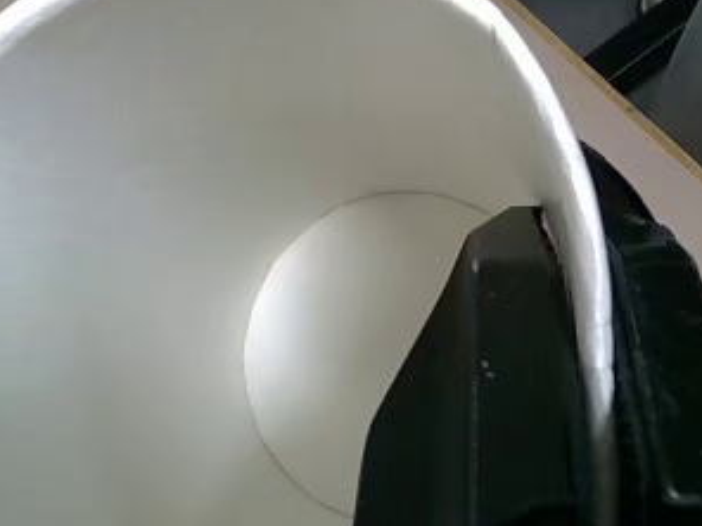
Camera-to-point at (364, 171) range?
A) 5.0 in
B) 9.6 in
A) 5.0 in
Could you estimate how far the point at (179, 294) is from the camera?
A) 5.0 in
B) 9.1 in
A) 5.0 in
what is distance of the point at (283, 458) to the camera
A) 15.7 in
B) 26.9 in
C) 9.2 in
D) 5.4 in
D) 5.4 in
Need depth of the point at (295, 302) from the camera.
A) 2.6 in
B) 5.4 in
B) 5.4 in
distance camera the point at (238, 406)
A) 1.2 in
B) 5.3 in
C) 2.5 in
B) 5.3 in
